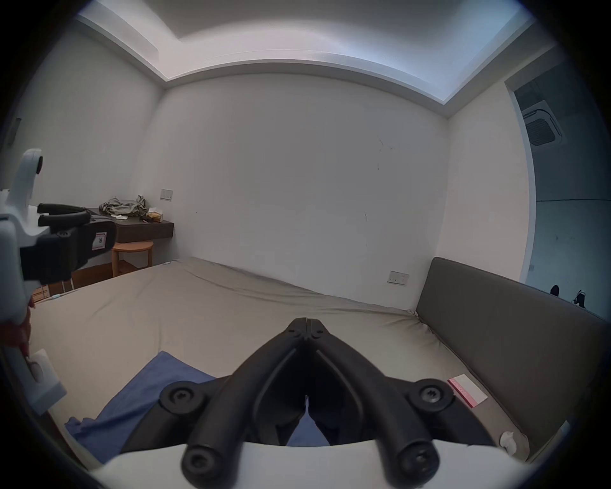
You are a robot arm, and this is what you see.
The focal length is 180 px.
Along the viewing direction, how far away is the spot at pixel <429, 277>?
121 cm
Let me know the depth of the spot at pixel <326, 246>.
133 cm
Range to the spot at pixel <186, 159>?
134 cm
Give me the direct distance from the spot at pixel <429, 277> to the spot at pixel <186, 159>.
235 cm
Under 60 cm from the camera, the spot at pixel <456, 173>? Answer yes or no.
No
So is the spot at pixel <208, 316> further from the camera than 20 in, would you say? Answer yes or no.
Yes
